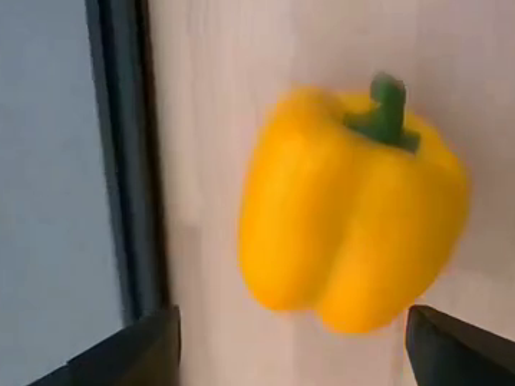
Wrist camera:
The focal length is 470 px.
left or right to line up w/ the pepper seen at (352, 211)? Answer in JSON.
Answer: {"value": "right"}
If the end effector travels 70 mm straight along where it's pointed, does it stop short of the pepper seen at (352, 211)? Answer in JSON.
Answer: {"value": false}
